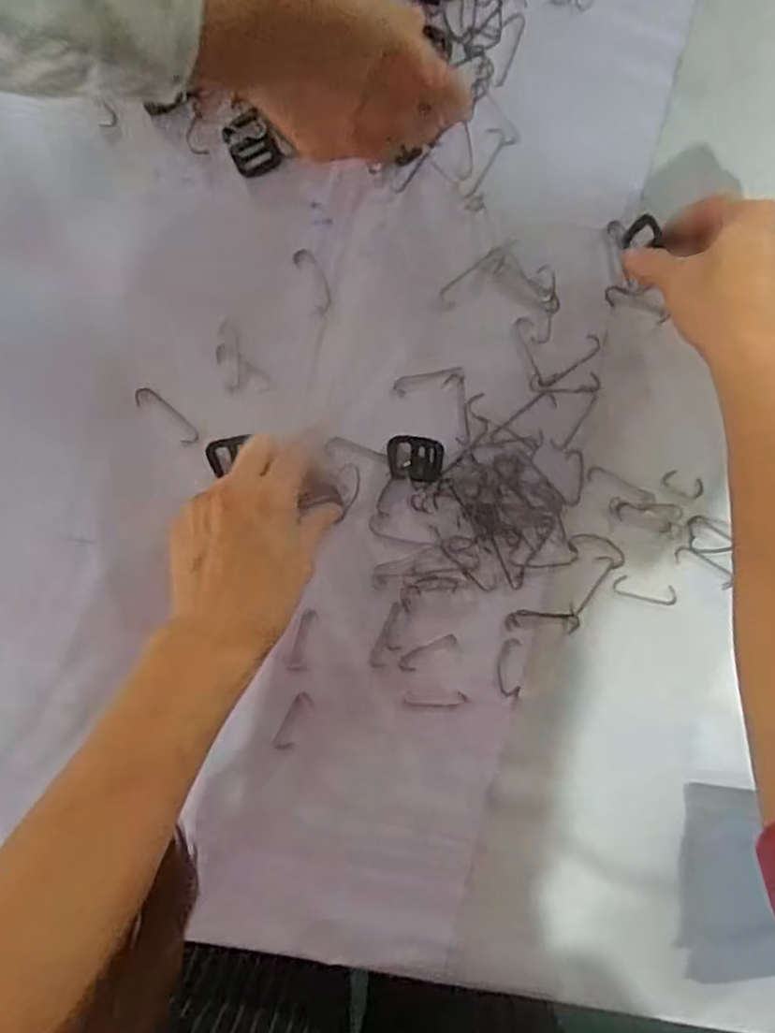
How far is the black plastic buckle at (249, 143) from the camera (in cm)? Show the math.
Edge pixels: (239, 112), (269, 172)
Real size ≈ 3.7 cm
Size in the image = sqrt((269 - 239)^2 + (172 - 112)^2) = 67 px
Focal length ≈ 730 px
Distance = focal length * real size / size in the image = 730 * 3.7 / 67 = 40.3 cm
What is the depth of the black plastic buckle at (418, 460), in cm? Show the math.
Edge pixels: (387, 459), (444, 459)
Real size ≈ 3.4 cm
Size in the image = 444 - 387 = 57 px
Distance = focal length * real size / size in the image = 730 * 3.4 / 57 = 43.5 cm
